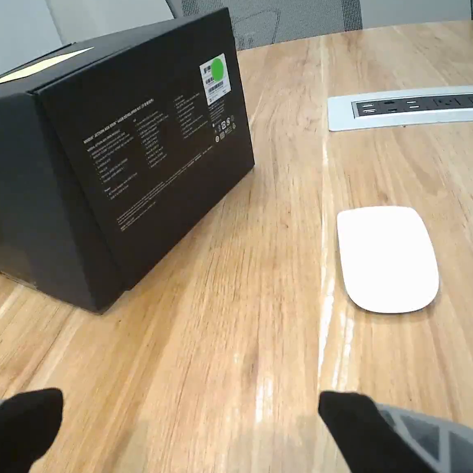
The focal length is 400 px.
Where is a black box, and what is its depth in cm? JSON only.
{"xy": [108, 150], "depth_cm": 25.7}
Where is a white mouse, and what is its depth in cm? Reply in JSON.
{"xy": [387, 257], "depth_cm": 25.2}
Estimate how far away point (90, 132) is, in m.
0.242
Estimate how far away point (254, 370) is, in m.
0.225
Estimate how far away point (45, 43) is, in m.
2.457
